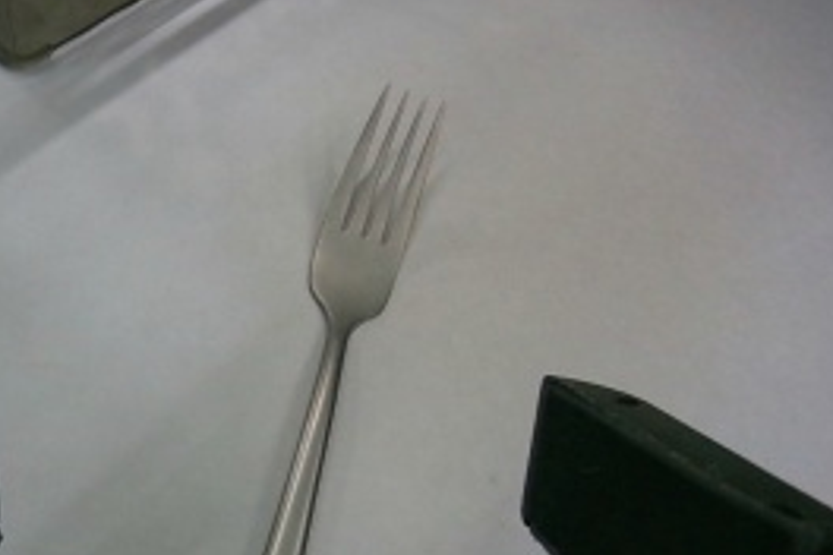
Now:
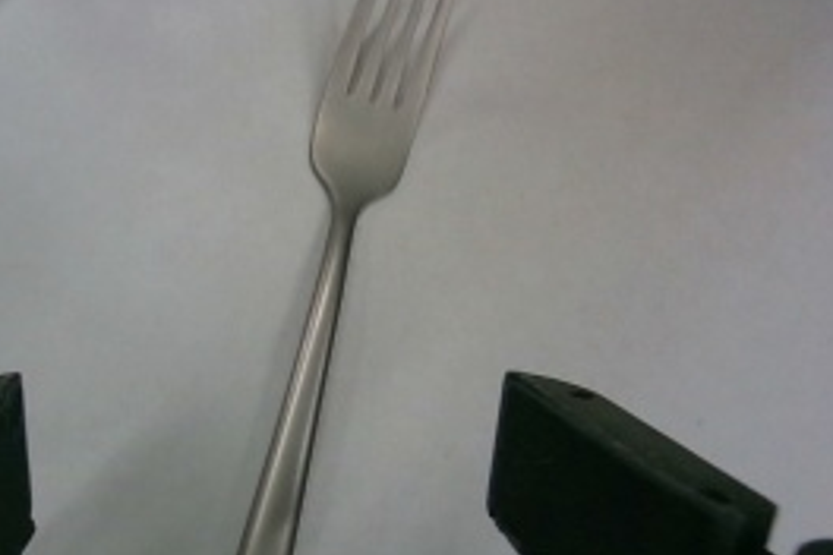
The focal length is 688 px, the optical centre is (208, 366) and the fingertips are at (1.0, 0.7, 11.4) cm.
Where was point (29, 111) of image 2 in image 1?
[68, 232]
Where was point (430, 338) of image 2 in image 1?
[414, 445]
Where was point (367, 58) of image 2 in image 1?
[359, 200]
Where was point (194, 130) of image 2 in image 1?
[208, 256]
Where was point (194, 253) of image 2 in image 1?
[205, 361]
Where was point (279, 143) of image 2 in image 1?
[282, 270]
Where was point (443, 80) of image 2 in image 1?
[423, 222]
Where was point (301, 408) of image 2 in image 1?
[297, 503]
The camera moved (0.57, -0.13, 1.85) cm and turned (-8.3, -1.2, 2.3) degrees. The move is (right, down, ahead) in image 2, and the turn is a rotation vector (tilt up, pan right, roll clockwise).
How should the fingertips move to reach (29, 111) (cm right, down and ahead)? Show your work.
Same point in image 1: (68, 232)
Lens distortion: small
Without the rotation = (68, 232) rotated by (8.3, 1.2, -2.3) degrees = (70, 131)
Disparity in x = 70 − 29 = 41 px
Pixels from centre = 70 − 208 = -138 px
Depth = (focal length × move right − pixels from centre × move ahead) / disparity = (688 × 0.57 − (-138) × 1.85) / 41 = (392.16 − (-255.3)) / 41 = 647.46 / 41 = 15.8 cm
Right of the camera = (x − centre x) × depth / focal length = (29 − 208) × 15.8 / 688 = -4.1 cm
Down from the camera = (y − centre y) × depth / focal length = (111 − 366) × 15.8 / 688 = -5.9 cm
From the fingertips = (right, down, depth) − fingertips = (-4.1, -5.9, 15.8) − (1.0, 0.7, 11.4) = (-5.1, -6.6, 4.4) cm
Between the fingers? no
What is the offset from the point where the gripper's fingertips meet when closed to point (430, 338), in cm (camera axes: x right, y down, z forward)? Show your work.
Same point in image 1: (414, 445)
Lens distortion: small
Without the rotation = (414, 445) rotated by (8.3, 1.2, -2.3) degrees = (430, 337)
Disparity in y = 337 − 338 = -1 px, too small to triangulate
Estimated depth ≈ 15.4 cm
Right of the camera = (x − centre x) × depth / focal length = (430 − 208) × 15.4 / 688 = 5.0 cm
Down from the camera = (y − centre y) × depth / focal length = (338 − 366) × 15.4 / 688 = -0.6 cm
From the fingertips = (right, down, depth) − fingertips = (5.0, -0.6, 15.4) − (1.0, 0.7, 11.4) = (4.0, -1.3, 4.0) cm
Between the fingers? no
